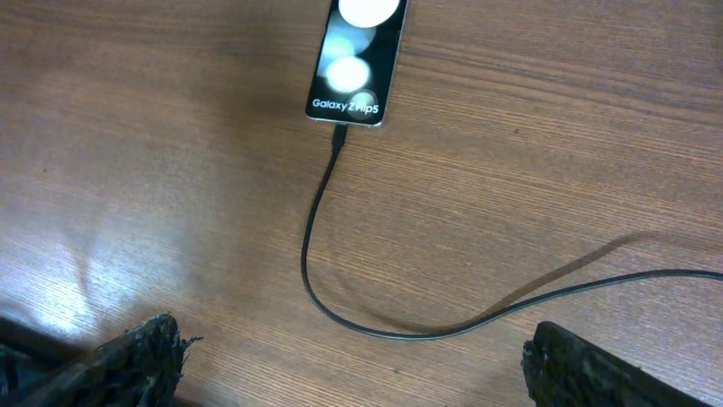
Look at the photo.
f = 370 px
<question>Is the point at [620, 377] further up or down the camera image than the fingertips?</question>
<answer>down</answer>
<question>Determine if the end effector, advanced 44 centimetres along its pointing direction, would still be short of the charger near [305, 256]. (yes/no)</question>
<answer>no</answer>
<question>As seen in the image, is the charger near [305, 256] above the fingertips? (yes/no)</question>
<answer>yes</answer>
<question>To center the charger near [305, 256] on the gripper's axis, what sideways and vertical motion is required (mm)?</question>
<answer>left: 45, down: 94</answer>
